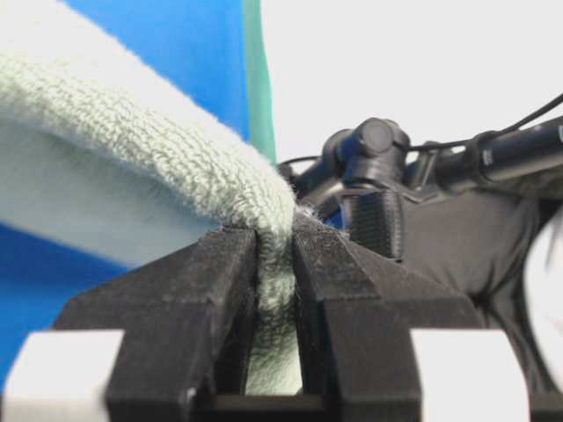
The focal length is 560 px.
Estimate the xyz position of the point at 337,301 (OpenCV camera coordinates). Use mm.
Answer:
(11, 16, 96)

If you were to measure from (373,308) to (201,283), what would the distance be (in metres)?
0.032

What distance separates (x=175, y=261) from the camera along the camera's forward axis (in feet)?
0.379

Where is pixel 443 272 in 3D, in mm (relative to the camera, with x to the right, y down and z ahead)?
(242, 92, 785)

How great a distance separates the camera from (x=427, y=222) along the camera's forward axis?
31.23 inches

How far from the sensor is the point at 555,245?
77.9 centimetres

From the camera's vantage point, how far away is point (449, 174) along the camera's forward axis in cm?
37.2

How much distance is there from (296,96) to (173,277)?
48.4 centimetres

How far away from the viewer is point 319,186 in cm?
41.6

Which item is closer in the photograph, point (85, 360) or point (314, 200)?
point (85, 360)

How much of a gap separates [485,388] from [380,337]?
18 millimetres

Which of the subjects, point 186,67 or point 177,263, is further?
point 186,67

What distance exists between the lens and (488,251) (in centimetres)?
80.5

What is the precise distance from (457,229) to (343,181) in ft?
1.607

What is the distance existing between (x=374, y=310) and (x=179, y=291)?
34mm

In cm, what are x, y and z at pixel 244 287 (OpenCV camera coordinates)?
(-0.6, 1.7, 12.2)

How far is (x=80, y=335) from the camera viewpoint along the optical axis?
3.42 inches

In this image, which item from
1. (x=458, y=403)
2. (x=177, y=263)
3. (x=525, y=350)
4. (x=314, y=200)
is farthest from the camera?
(x=525, y=350)

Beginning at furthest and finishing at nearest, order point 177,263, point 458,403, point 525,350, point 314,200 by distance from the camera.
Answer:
point 525,350 → point 314,200 → point 177,263 → point 458,403

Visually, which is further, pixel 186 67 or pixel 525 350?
pixel 525 350

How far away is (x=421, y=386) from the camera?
0.078 metres

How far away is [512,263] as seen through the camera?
2.648 feet

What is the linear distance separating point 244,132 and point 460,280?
1.537 ft
